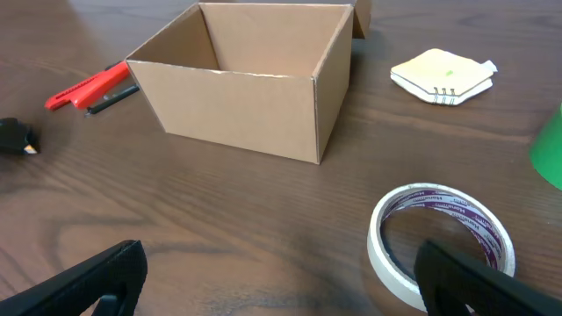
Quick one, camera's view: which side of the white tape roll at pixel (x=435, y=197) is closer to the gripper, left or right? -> left
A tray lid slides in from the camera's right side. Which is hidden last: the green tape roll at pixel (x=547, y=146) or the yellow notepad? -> the yellow notepad
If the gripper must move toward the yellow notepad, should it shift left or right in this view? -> right
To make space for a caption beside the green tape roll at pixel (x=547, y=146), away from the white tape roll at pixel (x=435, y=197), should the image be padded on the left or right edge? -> right
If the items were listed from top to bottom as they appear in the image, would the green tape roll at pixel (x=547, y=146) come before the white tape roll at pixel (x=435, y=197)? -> yes
